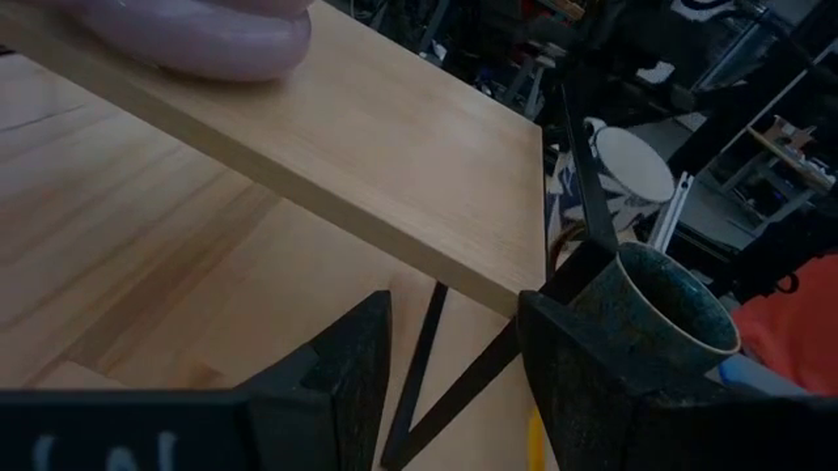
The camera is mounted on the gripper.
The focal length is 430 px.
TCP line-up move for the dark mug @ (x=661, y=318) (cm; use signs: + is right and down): +13.7, +7.9
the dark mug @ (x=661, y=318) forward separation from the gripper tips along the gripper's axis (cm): 13.1
